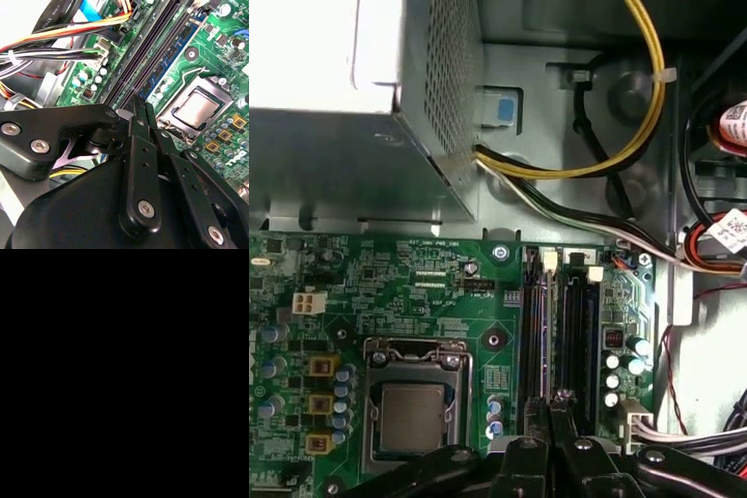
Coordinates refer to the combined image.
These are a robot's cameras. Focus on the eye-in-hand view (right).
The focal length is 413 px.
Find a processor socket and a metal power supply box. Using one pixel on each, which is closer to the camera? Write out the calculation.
Processor socket: pixel (413, 414), depth ≈ 19.6 cm
Metal power supply box: pixel (295, 94), depth ≈ 6.5 cm
Compare the depths: 6.5 < 19.6
Closer: metal power supply box
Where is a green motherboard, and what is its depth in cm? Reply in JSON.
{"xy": [419, 290], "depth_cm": 20.5}
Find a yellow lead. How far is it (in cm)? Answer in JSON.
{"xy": [648, 114], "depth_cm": 15.5}
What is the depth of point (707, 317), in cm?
22.3
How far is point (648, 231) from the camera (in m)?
0.218
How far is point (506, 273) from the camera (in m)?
0.207
